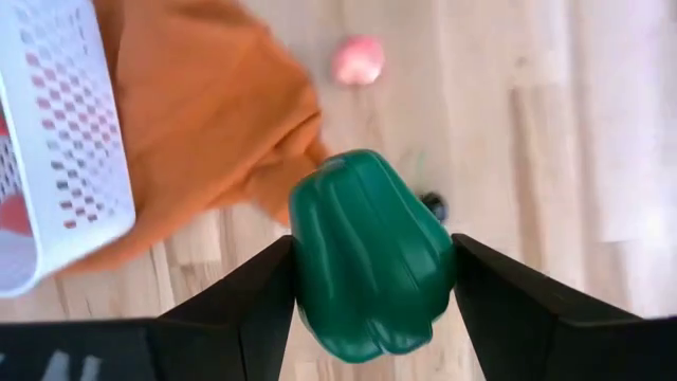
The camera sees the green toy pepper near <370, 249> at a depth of 84mm.
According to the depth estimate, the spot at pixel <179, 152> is 244mm from the camera.
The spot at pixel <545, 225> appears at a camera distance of 249mm.
